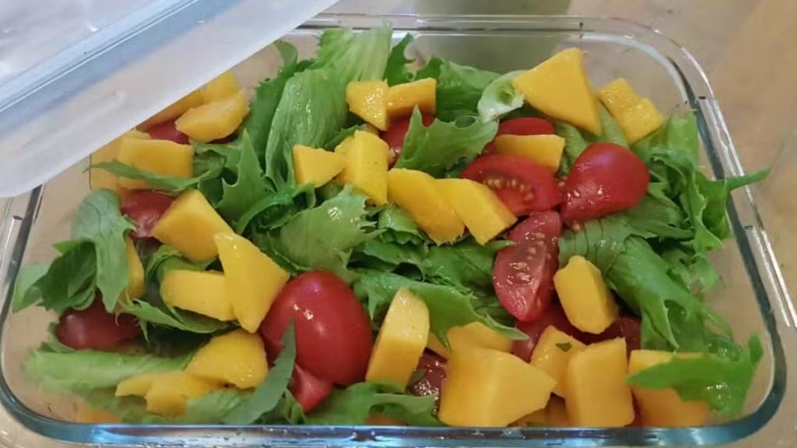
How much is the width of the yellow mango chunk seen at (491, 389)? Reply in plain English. The real width of the yellow mango chunk seen at (491, 389) is roughly 2.1 cm.
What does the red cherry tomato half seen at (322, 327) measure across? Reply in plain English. A gripper closing on the red cherry tomato half seen at (322, 327) needs an opening of about 2.8 cm.
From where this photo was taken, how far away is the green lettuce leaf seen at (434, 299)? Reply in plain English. The image puts the green lettuce leaf seen at (434, 299) at a depth of 37.1 cm.
